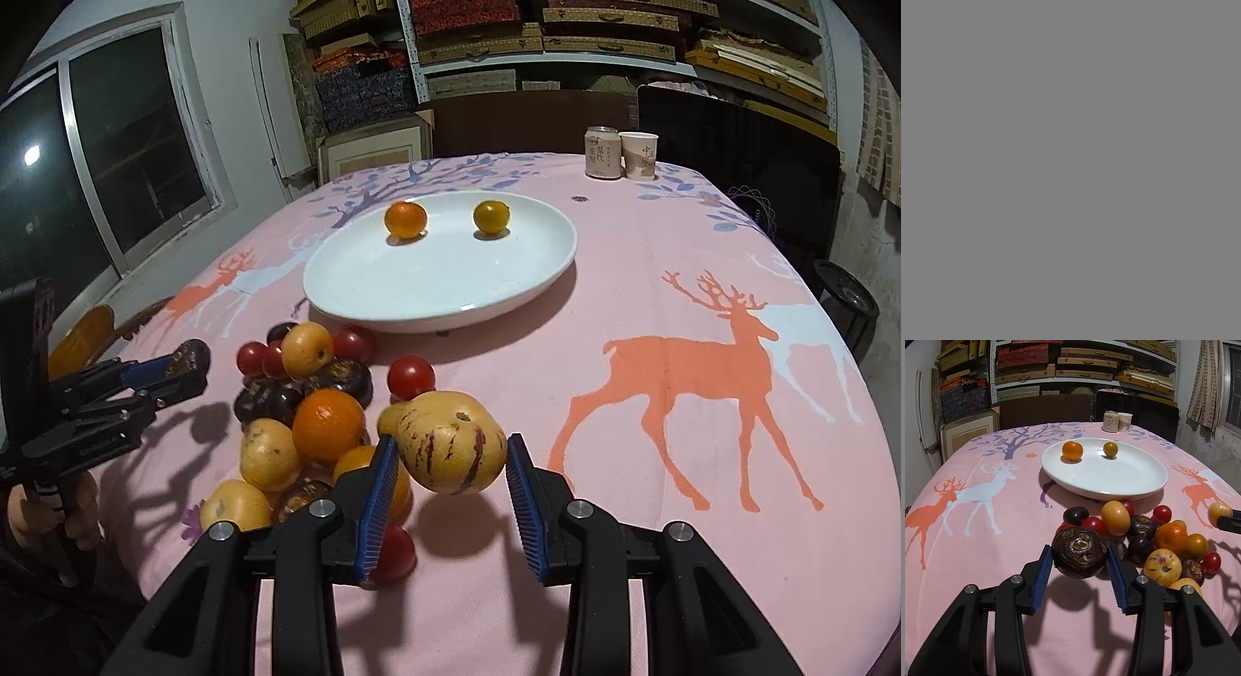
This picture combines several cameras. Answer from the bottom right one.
depth of the orange mandarin seen at (x=1071, y=451) around 32.3 centimetres
Report the depth value at the pink deer-print tablecloth seen at (x=977, y=536). around 19.0 centimetres
What is the direct line distance between the pink deer-print tablecloth seen at (x=977, y=536) and the orange mandarin seen at (x=1071, y=451)? around 24.5 centimetres
How far is the spot at (x=1128, y=533) away from the white oval plate seen at (x=1107, y=479)? around 13.4 centimetres
The drink can seen at (x=1110, y=420) and the smaller yellow-green citrus seen at (x=1110, y=449): which is further from the camera? the drink can
